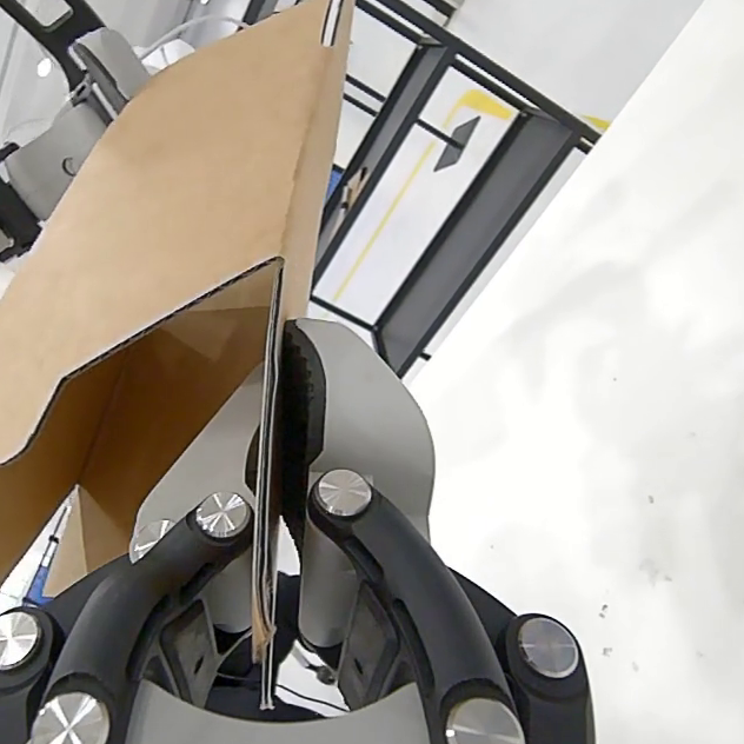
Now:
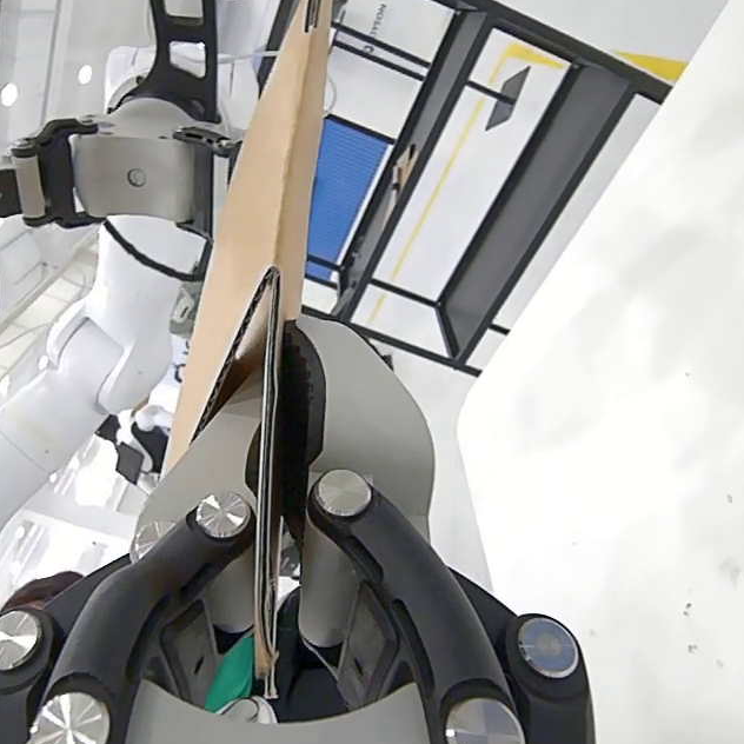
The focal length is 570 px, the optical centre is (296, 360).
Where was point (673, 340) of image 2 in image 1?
[605, 348]
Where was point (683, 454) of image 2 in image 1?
[608, 458]
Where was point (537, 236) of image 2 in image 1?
[480, 267]
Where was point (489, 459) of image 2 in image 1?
hidden
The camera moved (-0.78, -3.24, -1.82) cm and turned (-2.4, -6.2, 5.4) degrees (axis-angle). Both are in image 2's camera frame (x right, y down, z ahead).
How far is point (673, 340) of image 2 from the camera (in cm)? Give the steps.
In image 1: (605, 348)
Lens distortion: too large to triangulate
Depth by eye ≈ 37.9 cm
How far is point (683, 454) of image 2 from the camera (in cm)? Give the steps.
In image 1: (608, 458)
Lens distortion: too large to triangulate
Depth by eye ≈ 34.3 cm
